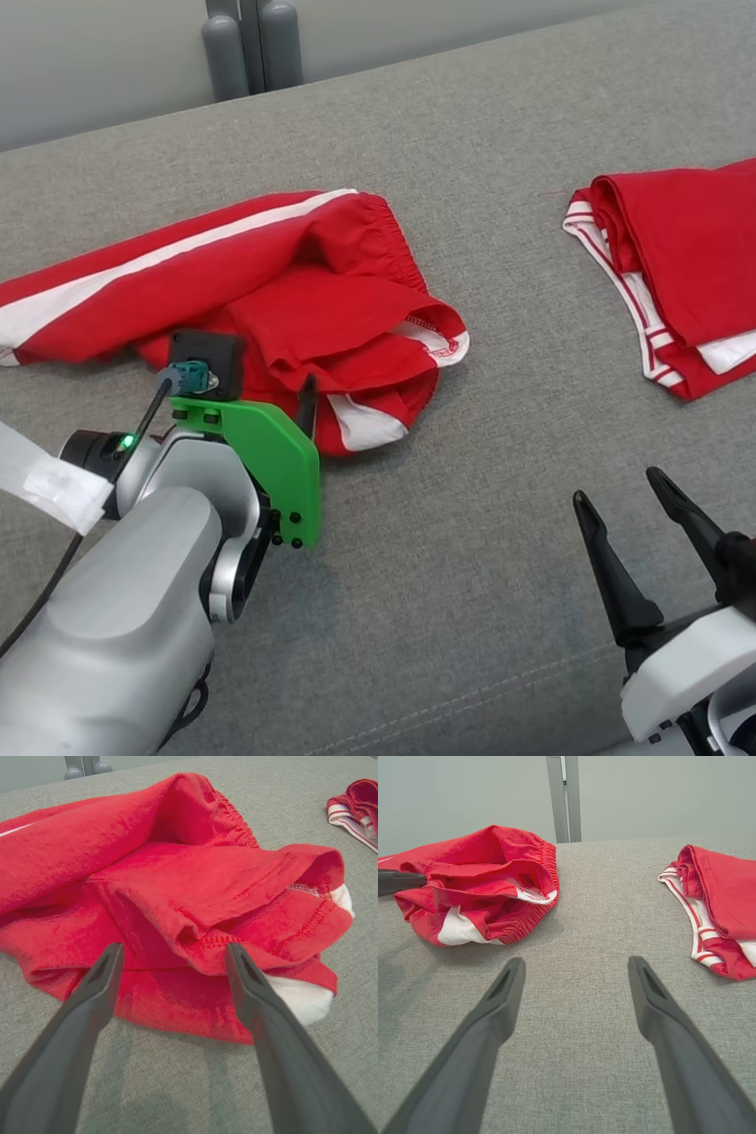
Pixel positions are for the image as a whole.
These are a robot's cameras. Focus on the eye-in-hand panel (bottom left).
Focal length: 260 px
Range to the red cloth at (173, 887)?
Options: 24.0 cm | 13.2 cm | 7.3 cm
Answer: 13.2 cm
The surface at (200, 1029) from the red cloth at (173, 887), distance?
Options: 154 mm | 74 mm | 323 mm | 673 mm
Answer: 74 mm
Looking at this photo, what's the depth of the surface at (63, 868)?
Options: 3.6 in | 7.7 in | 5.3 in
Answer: 5.3 in
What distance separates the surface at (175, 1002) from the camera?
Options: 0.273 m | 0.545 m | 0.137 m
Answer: 0.137 m
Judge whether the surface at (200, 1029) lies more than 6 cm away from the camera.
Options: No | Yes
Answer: Yes
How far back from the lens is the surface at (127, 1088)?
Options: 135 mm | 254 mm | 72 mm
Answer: 135 mm
